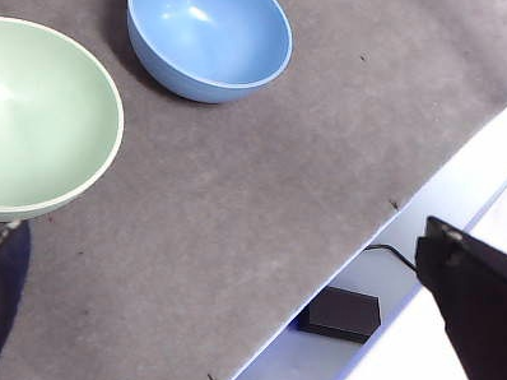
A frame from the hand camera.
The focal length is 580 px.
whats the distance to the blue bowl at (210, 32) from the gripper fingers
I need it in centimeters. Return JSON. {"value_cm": 39.9}
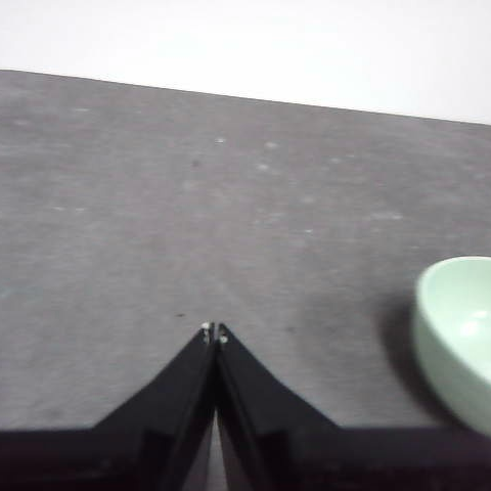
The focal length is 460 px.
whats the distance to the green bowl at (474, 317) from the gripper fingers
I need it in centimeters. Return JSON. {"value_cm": 24.8}
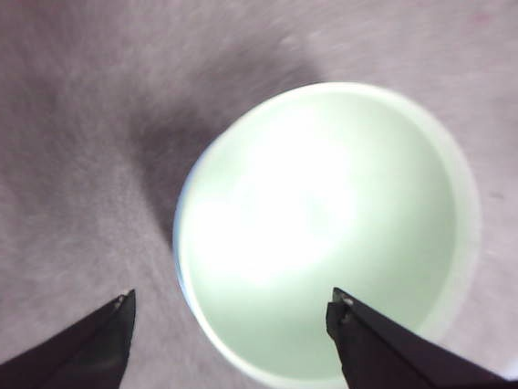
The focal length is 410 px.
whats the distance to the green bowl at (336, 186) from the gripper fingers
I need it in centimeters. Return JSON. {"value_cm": 15.0}
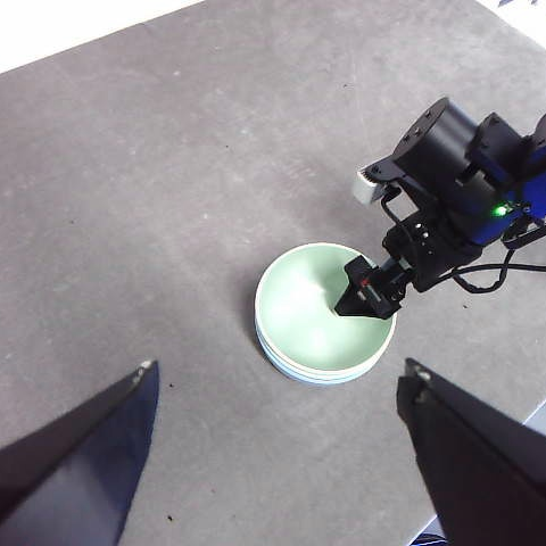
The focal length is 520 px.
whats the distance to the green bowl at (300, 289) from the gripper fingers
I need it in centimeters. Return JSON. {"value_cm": 44.0}
